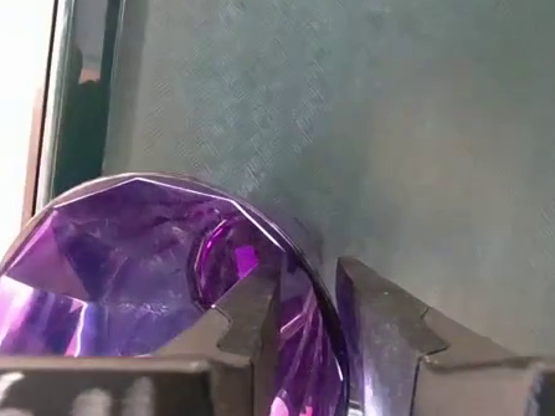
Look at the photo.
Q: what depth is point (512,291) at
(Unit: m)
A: roughly 0.184 m
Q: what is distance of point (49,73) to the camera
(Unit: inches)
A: roughly 8.0 in
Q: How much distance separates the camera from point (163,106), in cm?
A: roughly 20.7 cm
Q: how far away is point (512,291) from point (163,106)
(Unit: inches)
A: roughly 7.5 in
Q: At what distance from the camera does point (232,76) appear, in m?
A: roughly 0.200 m
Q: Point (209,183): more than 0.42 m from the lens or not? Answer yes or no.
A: no
